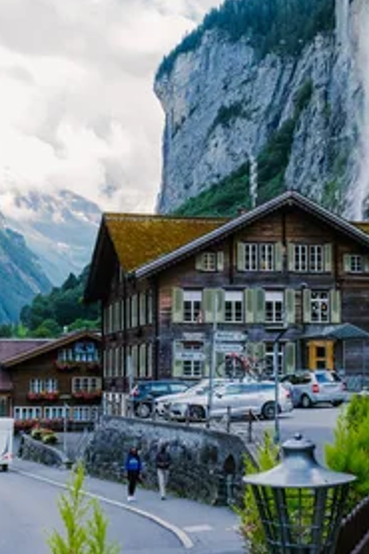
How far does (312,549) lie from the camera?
359cm

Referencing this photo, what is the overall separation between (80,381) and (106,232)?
18431 millimetres

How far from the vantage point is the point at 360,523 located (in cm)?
578

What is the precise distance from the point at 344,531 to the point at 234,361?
37.6m

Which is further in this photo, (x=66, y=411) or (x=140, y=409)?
(x=66, y=411)

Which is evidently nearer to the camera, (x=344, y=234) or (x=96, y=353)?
(x=344, y=234)

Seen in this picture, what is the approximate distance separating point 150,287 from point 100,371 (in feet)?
71.2

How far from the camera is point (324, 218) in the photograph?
44491 millimetres

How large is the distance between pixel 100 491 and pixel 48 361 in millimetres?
32702

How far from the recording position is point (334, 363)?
145 feet

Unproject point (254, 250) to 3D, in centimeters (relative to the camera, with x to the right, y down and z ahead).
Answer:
(341, -130, 4423)

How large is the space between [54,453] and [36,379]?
15227 millimetres

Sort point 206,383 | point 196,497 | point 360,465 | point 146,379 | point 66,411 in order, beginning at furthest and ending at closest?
point 66,411
point 146,379
point 206,383
point 196,497
point 360,465

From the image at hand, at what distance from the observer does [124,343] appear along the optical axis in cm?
4974

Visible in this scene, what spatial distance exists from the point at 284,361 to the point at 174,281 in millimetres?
6522

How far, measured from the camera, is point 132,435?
116 feet

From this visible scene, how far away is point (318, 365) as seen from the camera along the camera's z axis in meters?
43.7

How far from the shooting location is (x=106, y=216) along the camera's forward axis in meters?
47.3

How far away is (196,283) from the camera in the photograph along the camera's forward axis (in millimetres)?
43387

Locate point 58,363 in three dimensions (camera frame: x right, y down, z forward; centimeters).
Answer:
(-881, 610, 6314)

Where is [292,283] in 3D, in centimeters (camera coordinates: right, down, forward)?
(527, 36, 4430)

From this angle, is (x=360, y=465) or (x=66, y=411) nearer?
(x=360, y=465)

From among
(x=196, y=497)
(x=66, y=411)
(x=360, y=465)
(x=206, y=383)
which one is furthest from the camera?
(x=66, y=411)
